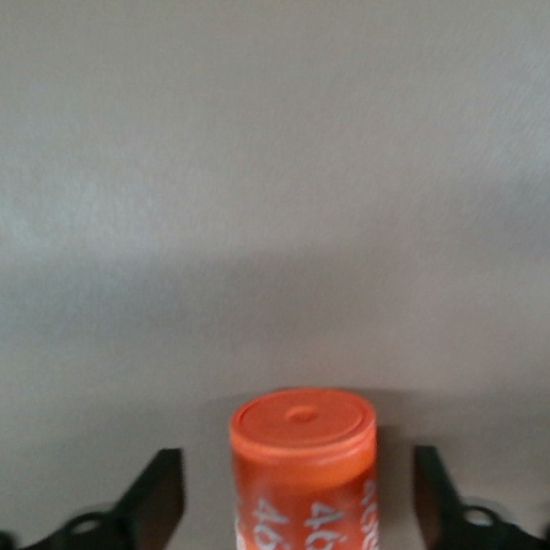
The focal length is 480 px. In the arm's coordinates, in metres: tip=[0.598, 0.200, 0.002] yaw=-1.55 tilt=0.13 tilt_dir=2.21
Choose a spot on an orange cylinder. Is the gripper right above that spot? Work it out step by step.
Orange cylinder: at (305, 442)
Going straight down, the gripper lands at: (299, 465)
Offset right in the picture ≈ 0.006 m
Offset up in the picture ≈ 0.023 m
Picture right, in the arm's axes = (cos(yaw), sin(yaw)) = (cos(-1.55), sin(-1.55)) = (0.021, -1.000)
Picture up, in the arm's axes = (-sin(yaw), cos(yaw)) = (1.000, 0.021)
Move = offset right × picture right + offset up × picture up = 0.006 × (0.021, -1.000) + 0.023 × (1.000, 0.021) = (0.023, -0.006) m
Goal = tip + move = (0.598, 0.200) + (0.023, -0.006) = (0.621, 0.194) m
Distance to move = √(0.023² + (-0.006)²) = 0.024 m
Lined up (within 0.02 m)? 0.024 ≥ 0.02, so no
